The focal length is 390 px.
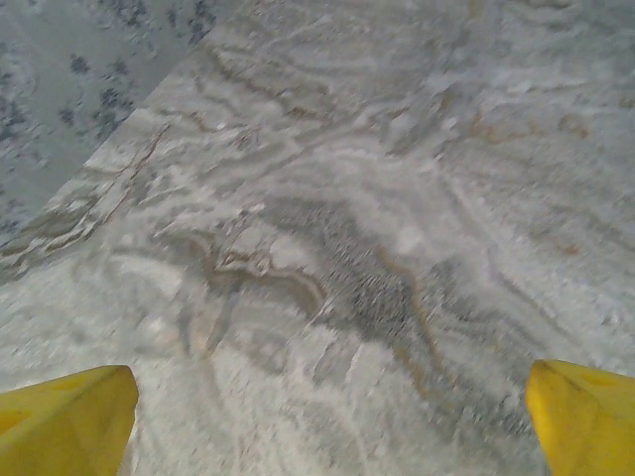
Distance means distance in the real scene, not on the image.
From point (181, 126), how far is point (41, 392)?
18.0 centimetres

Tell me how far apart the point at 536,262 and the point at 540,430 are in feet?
0.30

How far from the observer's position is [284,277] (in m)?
0.17

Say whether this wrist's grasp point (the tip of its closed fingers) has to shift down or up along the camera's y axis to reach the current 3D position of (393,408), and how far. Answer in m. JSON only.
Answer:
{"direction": "down", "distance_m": 0.026}

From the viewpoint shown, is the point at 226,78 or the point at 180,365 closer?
the point at 180,365

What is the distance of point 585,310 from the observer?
5.91 inches

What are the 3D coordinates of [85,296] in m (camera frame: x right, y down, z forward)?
(-0.107, 0.026, 0.175)

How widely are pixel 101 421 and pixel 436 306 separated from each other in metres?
0.12

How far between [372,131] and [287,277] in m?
0.09

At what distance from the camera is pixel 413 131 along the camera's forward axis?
206 millimetres

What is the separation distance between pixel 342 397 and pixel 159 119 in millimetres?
189

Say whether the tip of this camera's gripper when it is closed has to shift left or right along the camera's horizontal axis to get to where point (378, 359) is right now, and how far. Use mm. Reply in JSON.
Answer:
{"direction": "right", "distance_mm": 20}

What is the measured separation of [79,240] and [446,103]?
8.06 inches

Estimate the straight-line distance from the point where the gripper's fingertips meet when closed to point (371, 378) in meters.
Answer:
0.06

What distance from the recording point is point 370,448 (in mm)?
134

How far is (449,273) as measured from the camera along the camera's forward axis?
0.16 meters

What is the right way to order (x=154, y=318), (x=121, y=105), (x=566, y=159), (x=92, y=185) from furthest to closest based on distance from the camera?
(x=121, y=105) → (x=92, y=185) → (x=566, y=159) → (x=154, y=318)

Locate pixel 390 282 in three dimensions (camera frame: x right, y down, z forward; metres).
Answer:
(0.029, 0.018, 0.164)

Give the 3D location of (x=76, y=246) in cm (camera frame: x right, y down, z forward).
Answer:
(-12.1, 0.4, 19.0)

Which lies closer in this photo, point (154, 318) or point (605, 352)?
point (605, 352)

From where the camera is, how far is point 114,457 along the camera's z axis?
0.09m

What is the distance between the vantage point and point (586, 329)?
146 millimetres

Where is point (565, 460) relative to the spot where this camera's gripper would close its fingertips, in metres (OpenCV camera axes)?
(0.049, 0.011, -0.014)

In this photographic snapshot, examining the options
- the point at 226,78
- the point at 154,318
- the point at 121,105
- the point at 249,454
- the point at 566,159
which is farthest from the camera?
the point at 121,105

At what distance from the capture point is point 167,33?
0.29 m

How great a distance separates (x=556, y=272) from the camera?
0.521 ft

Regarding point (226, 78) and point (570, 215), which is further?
point (226, 78)
